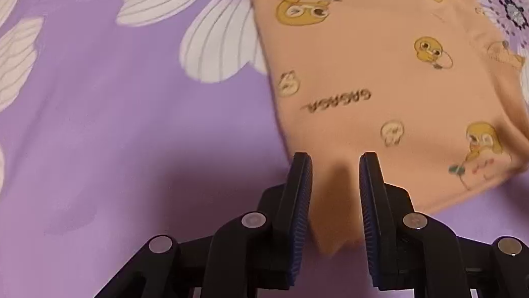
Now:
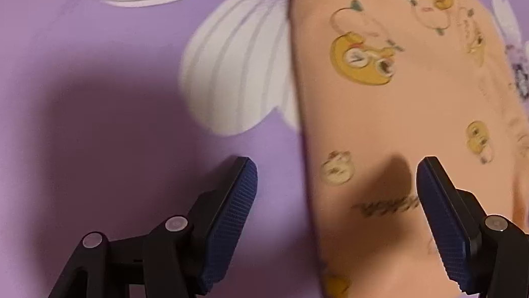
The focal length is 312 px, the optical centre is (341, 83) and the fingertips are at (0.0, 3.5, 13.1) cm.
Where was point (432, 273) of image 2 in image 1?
[399, 167]
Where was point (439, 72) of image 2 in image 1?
[380, 8]
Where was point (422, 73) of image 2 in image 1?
[361, 12]
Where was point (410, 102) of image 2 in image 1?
[344, 30]
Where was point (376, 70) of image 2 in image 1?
[311, 15]
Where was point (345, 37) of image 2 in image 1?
[285, 1]
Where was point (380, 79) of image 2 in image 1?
[314, 20]
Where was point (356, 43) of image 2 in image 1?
[293, 2]
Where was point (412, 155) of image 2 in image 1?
[351, 66]
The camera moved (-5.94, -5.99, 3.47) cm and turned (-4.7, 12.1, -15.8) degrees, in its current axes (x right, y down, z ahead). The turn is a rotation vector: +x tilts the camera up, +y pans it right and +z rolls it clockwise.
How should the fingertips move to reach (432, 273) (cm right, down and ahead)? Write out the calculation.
Same point in image 1: (399, 167)
Lens distortion: too large to triangulate
Depth ≈ 12.2 cm
Right of the camera ≈ 4.3 cm
Down from the camera ≈ 8.9 cm
Offset = (right, down, depth) - fingertips = (4.3, 8.9, 12.2) - (0.0, 3.5, 13.1) = (4.3, 5.4, -0.9) cm
Between the fingers? no
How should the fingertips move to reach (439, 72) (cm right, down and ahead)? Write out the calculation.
Same point in image 1: (380, 8)
Lens distortion: small
Corrected for the turn = (380, 8) rotated by (4.7, -12.1, 15.8) degrees = (338, -14)
Disparity in x = 338 - 439 = -101 px
Pixels from centre = 338 - 341 = -3 px
Depth = (focal length * move right - pixels from centre * move ahead) / disparity = (312 * (-5.94) - (-3) * 3.47) / (-101) = (-1853.28 - (-10.41)) / (-101) = -1842.87 / (-101) = 18.2 cm
Right of the camera ≈ 6.0 cm
Down from the camera ≈ -0.7 cm
Offset = (right, down, depth) - fingertips = (6.0, -0.7, 18.2) - (0.0, 3.5, 13.1) = (6.0, -4.2, 5.1) cm
Between the fingers? no
